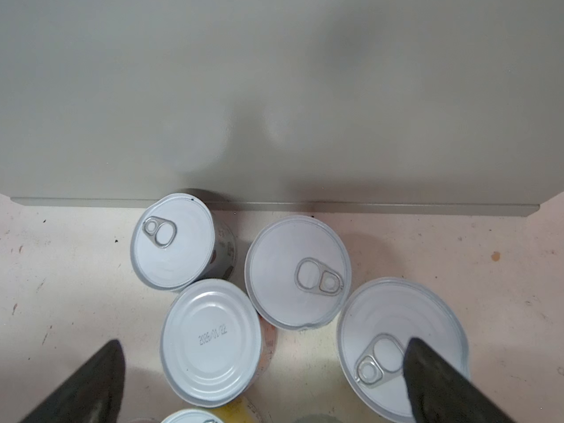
Measured against the claw, the upturned pink-labelled can at (x=211, y=342) lies left.
The gripper's remaining advance to be level with the upturned pink-labelled can at (x=211, y=342) is 8cm.
